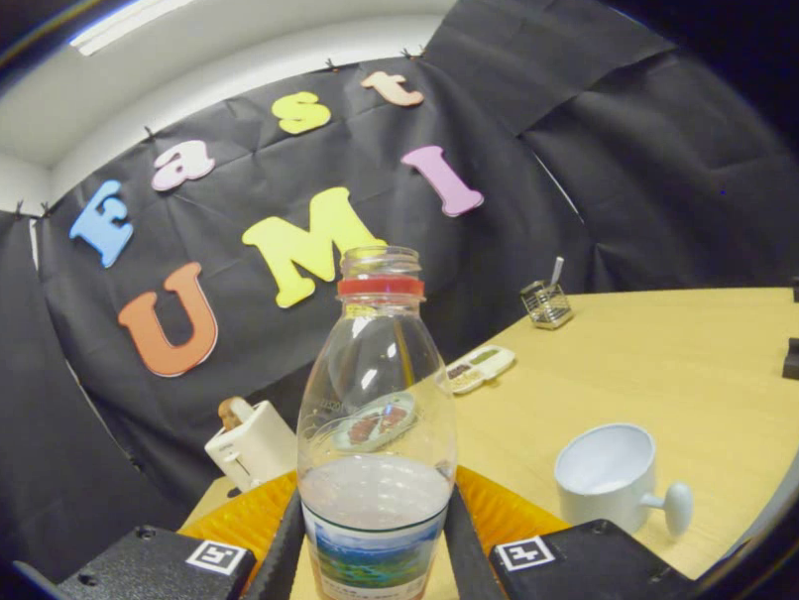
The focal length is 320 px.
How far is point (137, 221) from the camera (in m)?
0.788
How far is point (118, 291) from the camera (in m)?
0.777
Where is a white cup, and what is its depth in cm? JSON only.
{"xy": [620, 495], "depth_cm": 13.1}
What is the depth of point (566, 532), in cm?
6.8
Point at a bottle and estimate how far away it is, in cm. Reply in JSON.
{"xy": [377, 460], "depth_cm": 9.8}
